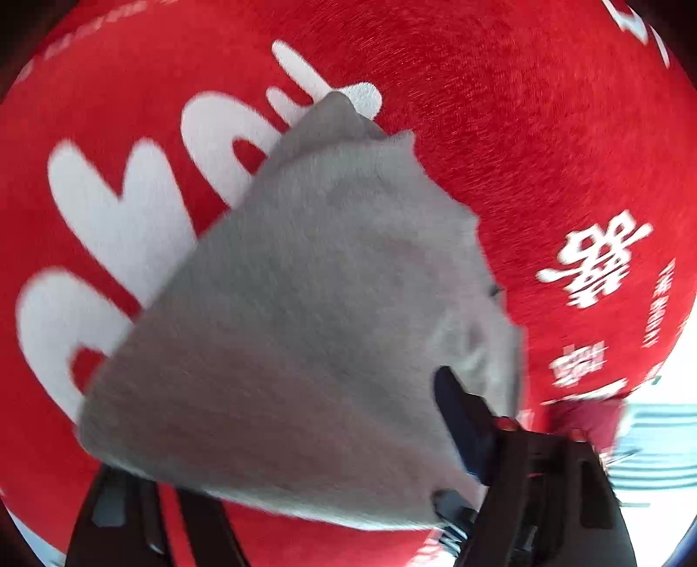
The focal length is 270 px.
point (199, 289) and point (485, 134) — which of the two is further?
point (485, 134)

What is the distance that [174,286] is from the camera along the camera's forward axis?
4.62 inches

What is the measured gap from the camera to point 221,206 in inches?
5.59

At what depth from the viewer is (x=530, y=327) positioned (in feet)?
1.371

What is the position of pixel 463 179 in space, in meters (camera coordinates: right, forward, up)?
(0.134, 0.273, 0.133)

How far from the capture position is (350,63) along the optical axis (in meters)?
0.200

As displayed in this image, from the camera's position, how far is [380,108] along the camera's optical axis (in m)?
0.234

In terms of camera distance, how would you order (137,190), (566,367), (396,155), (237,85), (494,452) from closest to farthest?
(494,452)
(137,190)
(237,85)
(396,155)
(566,367)

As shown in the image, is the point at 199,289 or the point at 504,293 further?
the point at 504,293

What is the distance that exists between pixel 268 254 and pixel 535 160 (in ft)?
0.971

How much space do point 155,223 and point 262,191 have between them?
0.212ft

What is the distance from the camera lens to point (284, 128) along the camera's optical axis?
17.8 cm

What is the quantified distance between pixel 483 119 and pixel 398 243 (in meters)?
0.175

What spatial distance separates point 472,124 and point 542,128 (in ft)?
0.273

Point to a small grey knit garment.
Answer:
(314, 314)

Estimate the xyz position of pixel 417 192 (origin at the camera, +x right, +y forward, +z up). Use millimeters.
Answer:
(67, 240, 98)

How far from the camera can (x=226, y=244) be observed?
0.427ft

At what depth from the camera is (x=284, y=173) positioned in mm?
151
